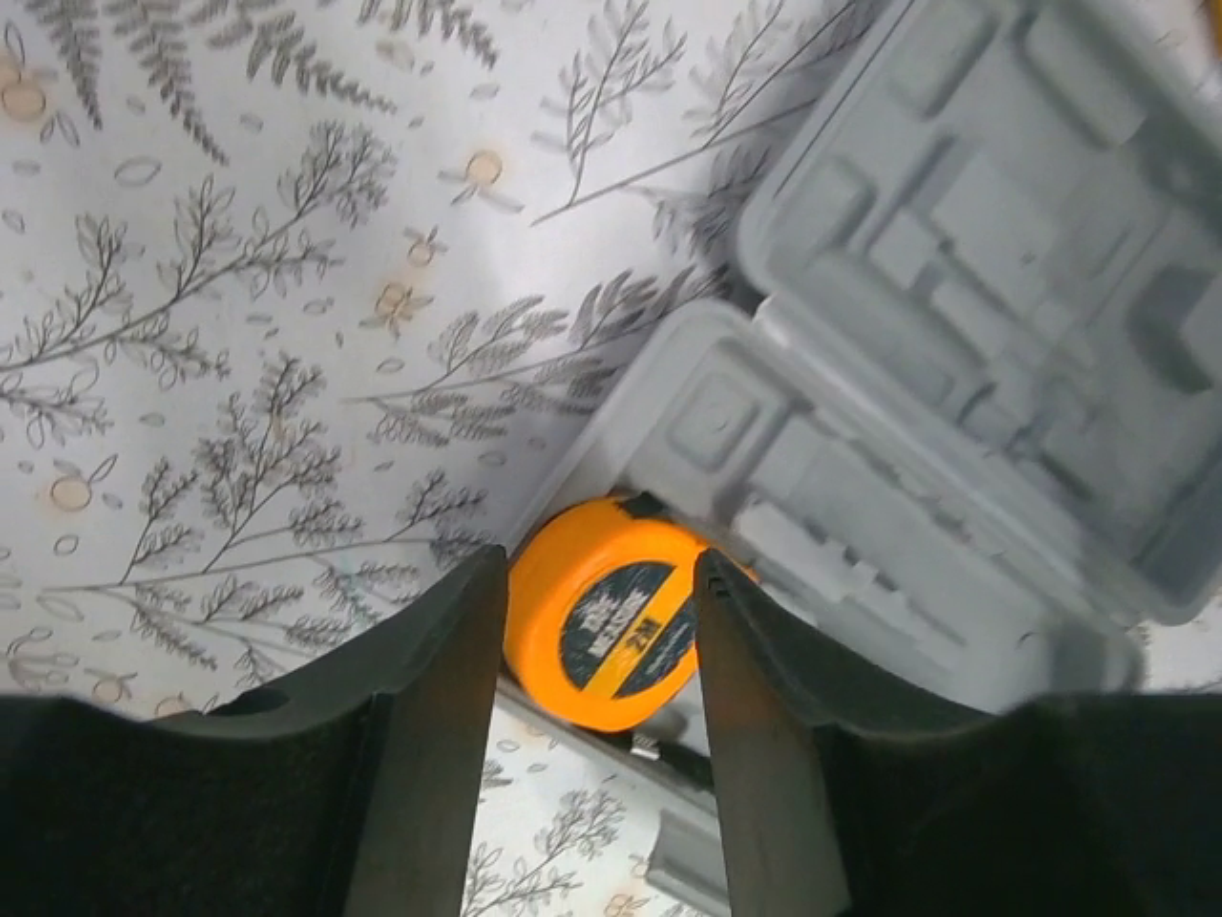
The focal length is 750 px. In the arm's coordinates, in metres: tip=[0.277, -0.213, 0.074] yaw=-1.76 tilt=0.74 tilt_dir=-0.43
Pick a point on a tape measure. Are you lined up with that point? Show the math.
Tape measure: at (600, 631)
Where the gripper would land if it went straight down: (568, 519)
Offset right in the picture ≈ 0.007 m
Offset up in the picture ≈ -0.028 m
Picture right, in the arm's axes = (cos(yaw), sin(yaw)) = (cos(-1.76), sin(-1.76)) = (-0.188, -0.982)
Picture up, in the arm's axes = (-sin(yaw), cos(yaw)) = (0.982, -0.188)
Move = offset right · picture right + offset up · picture up = 0.007 · (-0.188, -0.982) + (-0.028) · (0.982, -0.188) = (-0.029, -0.002) m
New position = tip + move = (0.277, -0.213) + (-0.029, -0.002) = (0.248, -0.215) m
Distance to move = √((-0.029)² + (-0.002)²) = 0.029 m
Lined up (within 0.02 m)? 0.029 ≥ 0.02, so no
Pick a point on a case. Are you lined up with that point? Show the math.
Case: at (951, 440)
Where the gripper would land if it went straight down: (568, 519)
Offset right in the picture ≈ 0.111 m
Offset up in the picture ≈ 0.016 m
Picture right, in the arm's axes = (cos(yaw), sin(yaw)) = (cos(-1.76), sin(-1.76)) = (-0.188, -0.982)
Picture up, in the arm's axes = (-sin(yaw), cos(yaw)) = (0.982, -0.188)
Move = offset right · picture right + offset up · picture up = 0.111 · (-0.188, -0.982) + 0.016 · (0.982, -0.188) = (-0.005, -0.112) m
New position = tip + move = (0.277, -0.213) + (-0.005, -0.112) = (0.272, -0.325) m
Distance to move = √((-0.005)² + (-0.112)²) = 0.112 m
Lined up (within 0.02 m)? 0.112 ≥ 0.02, so no
